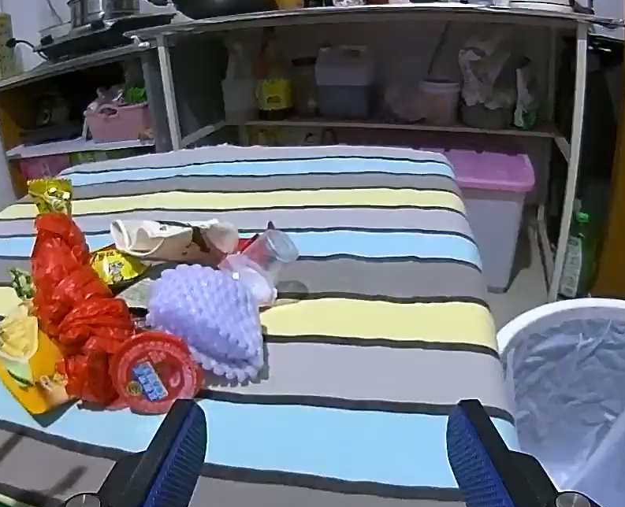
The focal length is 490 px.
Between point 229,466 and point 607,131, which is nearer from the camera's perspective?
point 229,466

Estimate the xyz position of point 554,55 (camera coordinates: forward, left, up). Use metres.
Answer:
(1.180, -0.681, 0.578)

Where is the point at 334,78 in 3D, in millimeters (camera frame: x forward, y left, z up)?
(1317, -61, 499)

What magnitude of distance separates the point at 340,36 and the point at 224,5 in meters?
0.363

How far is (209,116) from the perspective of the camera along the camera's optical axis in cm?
140.3

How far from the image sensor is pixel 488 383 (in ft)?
0.792

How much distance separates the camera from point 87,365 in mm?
237

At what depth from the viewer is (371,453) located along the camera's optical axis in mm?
207

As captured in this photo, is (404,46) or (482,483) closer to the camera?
(482,483)

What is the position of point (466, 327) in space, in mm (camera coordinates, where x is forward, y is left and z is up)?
(286, -94, -45)

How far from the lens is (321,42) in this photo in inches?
53.45

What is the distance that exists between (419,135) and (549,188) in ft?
1.431

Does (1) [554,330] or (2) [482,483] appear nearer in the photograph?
(2) [482,483]

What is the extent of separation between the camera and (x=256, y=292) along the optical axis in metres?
0.321

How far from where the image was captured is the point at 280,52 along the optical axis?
4.531 ft

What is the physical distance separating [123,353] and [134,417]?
0.038 metres

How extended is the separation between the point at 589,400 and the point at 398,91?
1.088 m

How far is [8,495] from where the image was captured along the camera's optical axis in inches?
6.87

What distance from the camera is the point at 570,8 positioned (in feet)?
2.655

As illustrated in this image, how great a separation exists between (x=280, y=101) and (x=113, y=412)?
127.9 centimetres

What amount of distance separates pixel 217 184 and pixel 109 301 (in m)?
0.312

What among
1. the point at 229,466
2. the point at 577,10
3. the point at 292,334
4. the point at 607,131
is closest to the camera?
the point at 229,466

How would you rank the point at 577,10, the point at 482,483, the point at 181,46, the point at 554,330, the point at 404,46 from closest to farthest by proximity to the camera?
the point at 482,483 < the point at 554,330 < the point at 577,10 < the point at 181,46 < the point at 404,46
